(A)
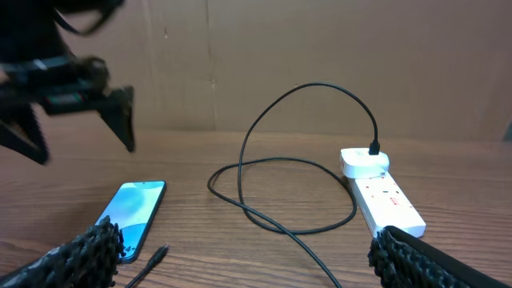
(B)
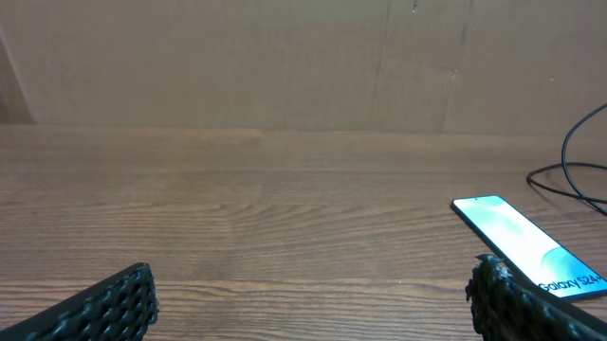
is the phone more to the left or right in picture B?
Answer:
right
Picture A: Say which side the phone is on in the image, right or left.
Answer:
left
